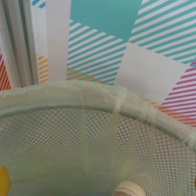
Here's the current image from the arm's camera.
* **end effector to the bin seen at <93, 98> axial:** 55 mm
* **end effector to the cream cap seen at <133, 190> axial:** 65 mm
* **the cream cap seen at <133, 190> L/R of the gripper:** right
* **the bin seen at <93, 98> in-plane TCP correction:** 5 mm left / 18 mm up
* **wrist image vertical delta from the tool axis to the cream cap seen at <133, 190>:** 90 mm down
